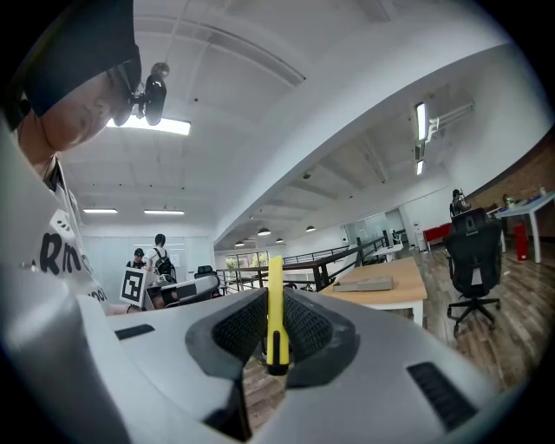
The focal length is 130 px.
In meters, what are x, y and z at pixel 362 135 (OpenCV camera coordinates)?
(2.066, -2.139, 2.517)

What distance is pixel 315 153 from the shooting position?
4.595 feet

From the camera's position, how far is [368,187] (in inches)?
228.80

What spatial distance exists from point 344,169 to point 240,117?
12.871 ft

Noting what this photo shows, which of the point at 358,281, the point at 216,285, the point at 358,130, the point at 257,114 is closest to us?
the point at 216,285

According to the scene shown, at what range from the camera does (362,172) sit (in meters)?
4.53

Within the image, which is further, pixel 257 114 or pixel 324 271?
pixel 257 114

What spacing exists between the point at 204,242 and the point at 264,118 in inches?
189.59

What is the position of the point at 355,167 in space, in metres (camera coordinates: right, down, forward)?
(2.926, -2.068, 4.238)

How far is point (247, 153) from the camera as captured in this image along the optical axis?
2.76m

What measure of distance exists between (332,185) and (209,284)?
625.8cm

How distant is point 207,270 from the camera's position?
9.380 ft

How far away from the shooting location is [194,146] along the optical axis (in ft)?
8.09

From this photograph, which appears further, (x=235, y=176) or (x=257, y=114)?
(x=235, y=176)

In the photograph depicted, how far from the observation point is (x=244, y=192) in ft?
9.26

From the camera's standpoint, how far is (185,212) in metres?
4.76

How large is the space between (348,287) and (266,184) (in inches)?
71.33

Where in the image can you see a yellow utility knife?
(275,314)
